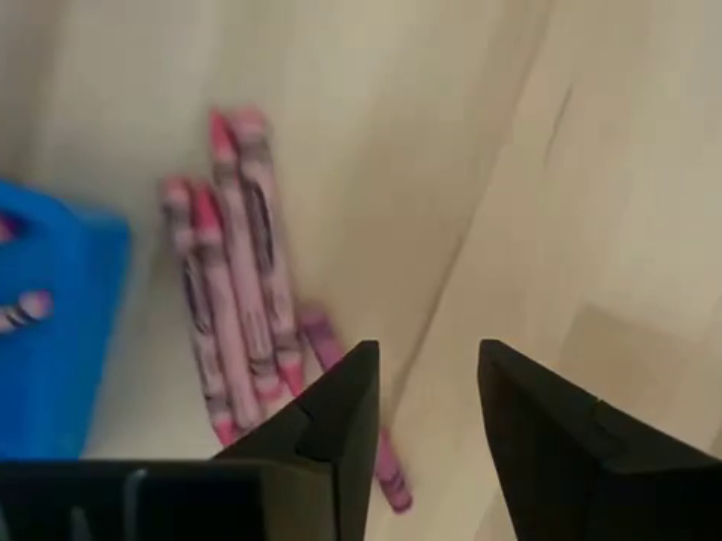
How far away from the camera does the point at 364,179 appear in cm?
15.3

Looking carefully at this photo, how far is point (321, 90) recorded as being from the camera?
0.487ft

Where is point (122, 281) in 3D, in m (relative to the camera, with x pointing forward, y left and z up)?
(0.156, 0.074, -0.004)

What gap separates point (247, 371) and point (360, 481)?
89mm

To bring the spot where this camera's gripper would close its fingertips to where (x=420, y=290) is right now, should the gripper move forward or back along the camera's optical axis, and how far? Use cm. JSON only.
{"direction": "forward", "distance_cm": 5.2}

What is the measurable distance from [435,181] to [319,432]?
4.16 inches

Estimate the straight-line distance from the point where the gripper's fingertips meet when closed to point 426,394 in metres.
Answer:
0.06

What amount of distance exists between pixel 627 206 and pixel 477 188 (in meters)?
0.05

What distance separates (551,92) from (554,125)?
10 millimetres

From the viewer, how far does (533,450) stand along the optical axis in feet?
0.25

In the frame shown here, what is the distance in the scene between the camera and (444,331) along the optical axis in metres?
0.16

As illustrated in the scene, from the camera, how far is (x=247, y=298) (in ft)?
0.50

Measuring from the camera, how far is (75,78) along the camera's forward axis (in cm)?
14.8

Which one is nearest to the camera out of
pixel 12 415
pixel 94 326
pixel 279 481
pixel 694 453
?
pixel 279 481

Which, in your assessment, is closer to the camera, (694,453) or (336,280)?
(694,453)

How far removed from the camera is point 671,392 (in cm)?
16.7

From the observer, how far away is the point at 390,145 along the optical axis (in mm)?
151

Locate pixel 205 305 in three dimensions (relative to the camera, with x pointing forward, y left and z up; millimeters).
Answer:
(154, 48, -11)

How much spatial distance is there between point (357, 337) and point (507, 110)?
0.09 m

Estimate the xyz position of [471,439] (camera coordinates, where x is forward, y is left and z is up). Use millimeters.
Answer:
(170, -39, -60)

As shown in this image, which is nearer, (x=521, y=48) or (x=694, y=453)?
(x=694, y=453)

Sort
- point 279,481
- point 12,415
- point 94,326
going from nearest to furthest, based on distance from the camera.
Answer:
point 279,481
point 94,326
point 12,415

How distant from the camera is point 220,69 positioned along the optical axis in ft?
0.48

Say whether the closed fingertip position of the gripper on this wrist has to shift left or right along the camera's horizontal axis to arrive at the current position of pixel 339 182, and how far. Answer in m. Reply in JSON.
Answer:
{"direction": "left", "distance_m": 0.023}

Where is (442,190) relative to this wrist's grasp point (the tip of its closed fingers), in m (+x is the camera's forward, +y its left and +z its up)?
(0.045, -0.009, 0.044)

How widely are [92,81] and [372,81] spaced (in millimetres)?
83
